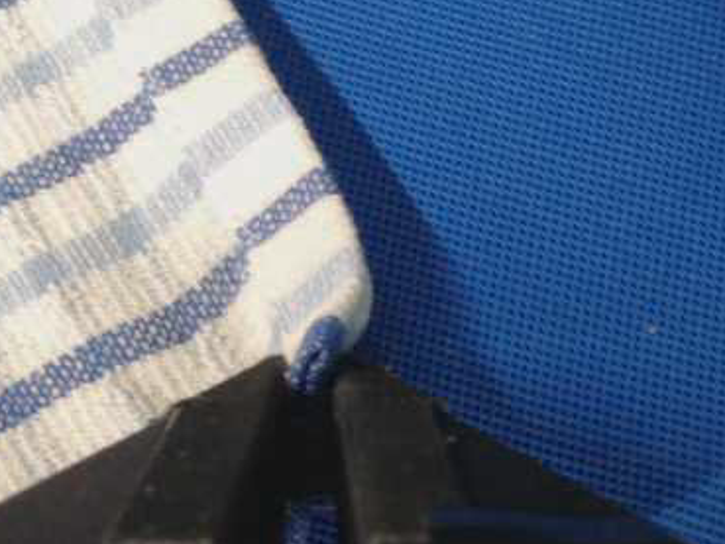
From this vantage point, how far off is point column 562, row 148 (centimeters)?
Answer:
17.3 centimeters
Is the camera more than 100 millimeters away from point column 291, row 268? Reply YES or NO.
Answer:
YES
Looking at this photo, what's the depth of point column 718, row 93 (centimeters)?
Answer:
17.7 centimeters
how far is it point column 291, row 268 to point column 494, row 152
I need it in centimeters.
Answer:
3.1 centimeters
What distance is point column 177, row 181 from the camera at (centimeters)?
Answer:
17.5 centimeters
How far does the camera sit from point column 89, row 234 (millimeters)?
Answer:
173 millimeters
